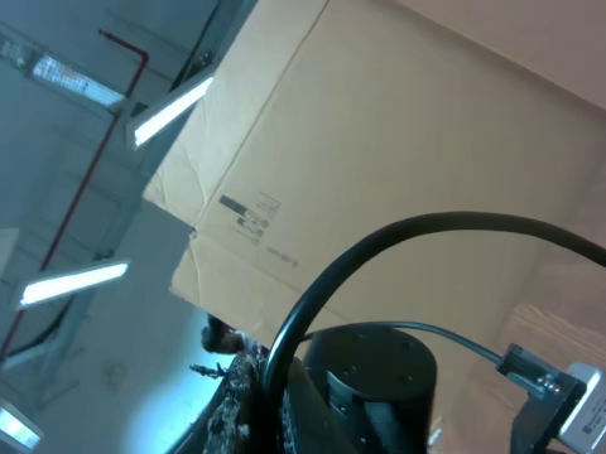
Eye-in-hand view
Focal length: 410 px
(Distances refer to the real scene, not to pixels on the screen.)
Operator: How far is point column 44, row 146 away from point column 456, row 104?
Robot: approx 408.8 centimetres
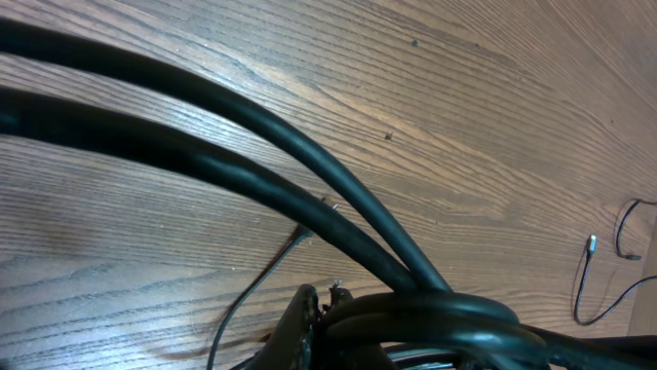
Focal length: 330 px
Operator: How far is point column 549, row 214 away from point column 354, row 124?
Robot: approx 37.0 centimetres
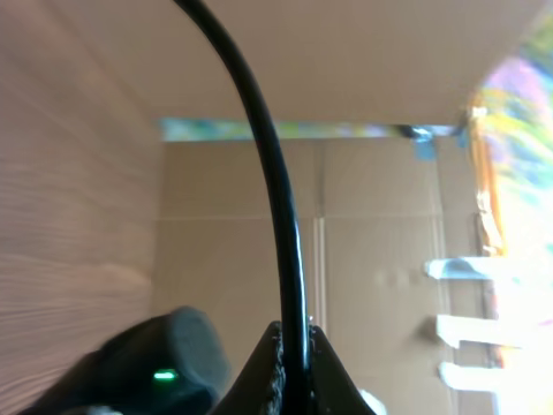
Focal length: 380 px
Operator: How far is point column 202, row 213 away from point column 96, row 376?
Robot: approx 74.5 centimetres
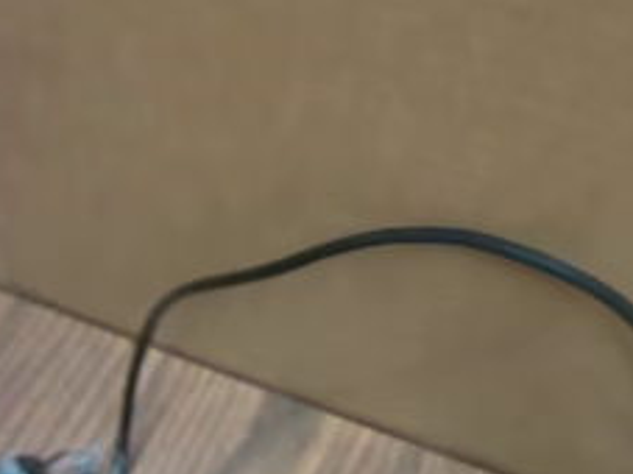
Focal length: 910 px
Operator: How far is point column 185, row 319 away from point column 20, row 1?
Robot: approx 16.6 centimetres
